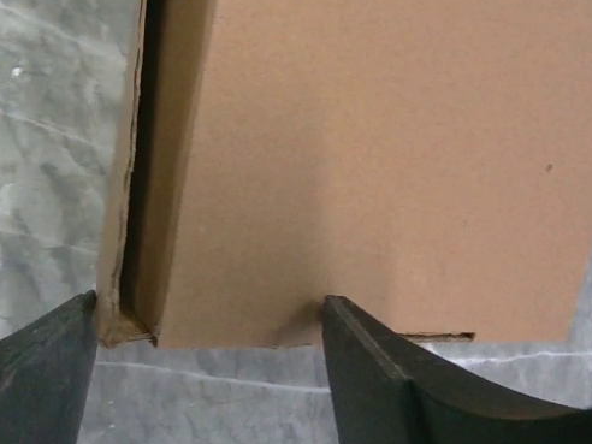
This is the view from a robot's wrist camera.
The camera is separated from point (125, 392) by 18.9 cm.
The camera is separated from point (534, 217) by 19.7 cm.
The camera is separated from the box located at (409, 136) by 15.6 cm.
